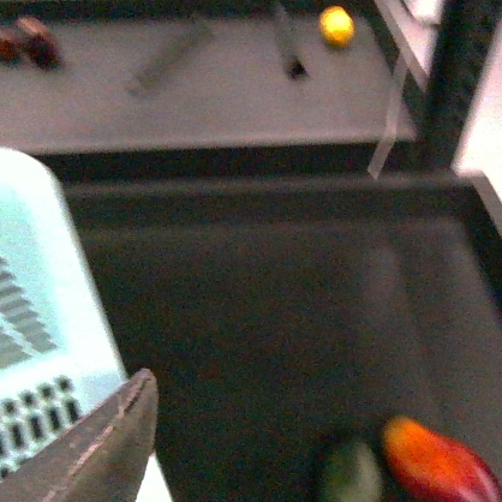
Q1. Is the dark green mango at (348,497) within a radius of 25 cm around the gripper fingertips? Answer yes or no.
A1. no

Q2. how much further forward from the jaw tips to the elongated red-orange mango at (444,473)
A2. About 8.2 in.

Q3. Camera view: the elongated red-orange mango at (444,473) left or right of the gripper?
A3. Easy: right.

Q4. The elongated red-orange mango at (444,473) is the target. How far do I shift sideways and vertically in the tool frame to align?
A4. It's 4.7 in right and 11.4 in down.

